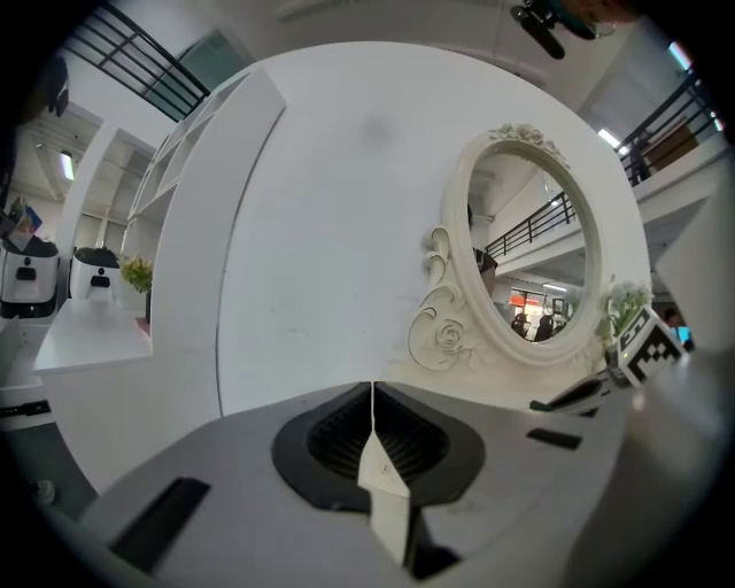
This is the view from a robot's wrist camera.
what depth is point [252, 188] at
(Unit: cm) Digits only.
52.2
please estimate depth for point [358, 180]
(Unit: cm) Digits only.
44.8
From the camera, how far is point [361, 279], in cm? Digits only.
43.1
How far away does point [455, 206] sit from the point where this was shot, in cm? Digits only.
33.5
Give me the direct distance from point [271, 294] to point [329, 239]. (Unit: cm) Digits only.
23.7
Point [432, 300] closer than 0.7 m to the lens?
yes
